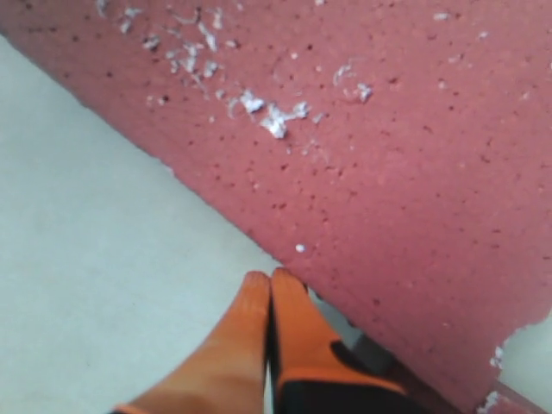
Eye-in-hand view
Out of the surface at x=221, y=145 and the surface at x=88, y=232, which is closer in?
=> It looks like the surface at x=221, y=145 is nearer.
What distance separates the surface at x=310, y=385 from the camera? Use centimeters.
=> It's roughly 6.6 cm from the lens.
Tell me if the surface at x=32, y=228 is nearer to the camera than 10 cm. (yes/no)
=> no
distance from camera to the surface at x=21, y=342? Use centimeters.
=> About 15.4 cm from the camera.
